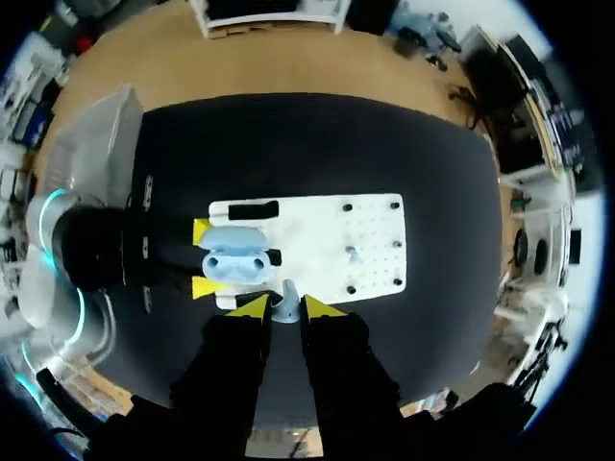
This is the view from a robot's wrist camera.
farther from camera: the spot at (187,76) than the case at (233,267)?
yes
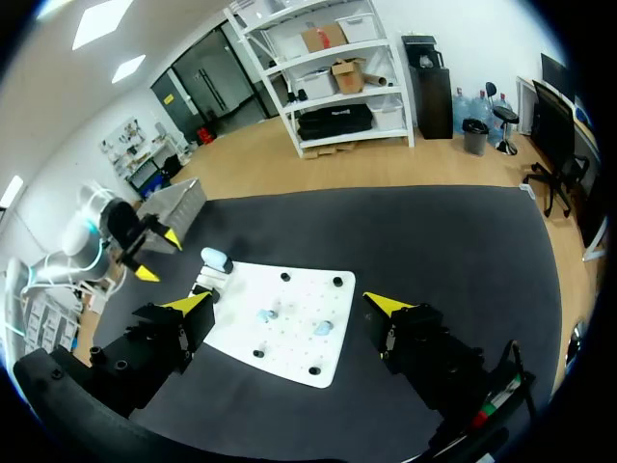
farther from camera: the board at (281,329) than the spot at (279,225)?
no
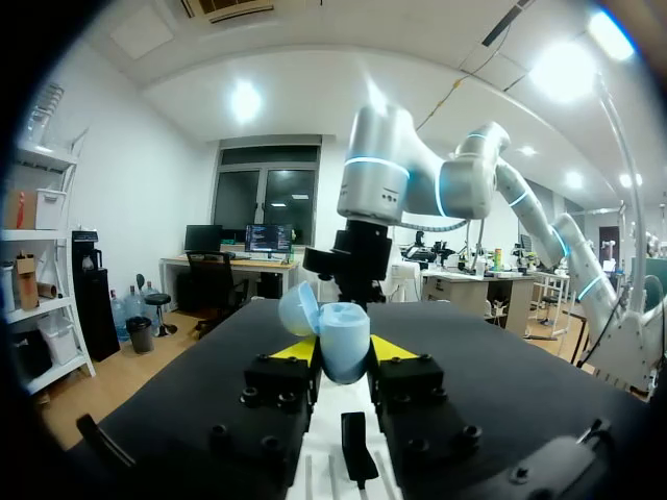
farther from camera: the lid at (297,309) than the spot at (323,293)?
no
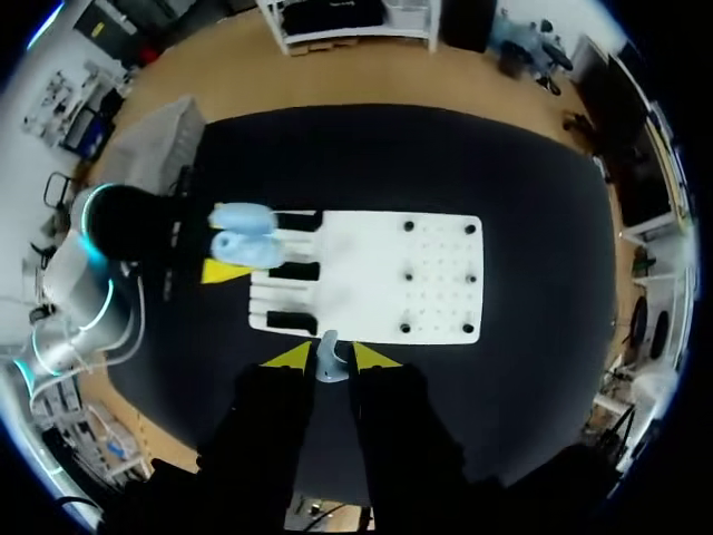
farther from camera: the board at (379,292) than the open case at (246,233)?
yes
